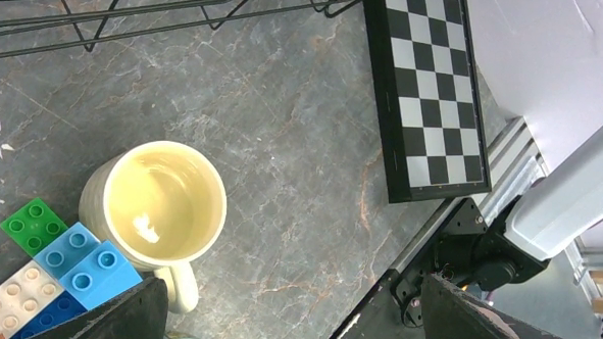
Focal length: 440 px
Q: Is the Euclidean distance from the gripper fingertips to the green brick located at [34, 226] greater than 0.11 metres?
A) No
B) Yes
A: B)
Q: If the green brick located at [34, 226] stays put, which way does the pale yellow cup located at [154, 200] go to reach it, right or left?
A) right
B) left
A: B)
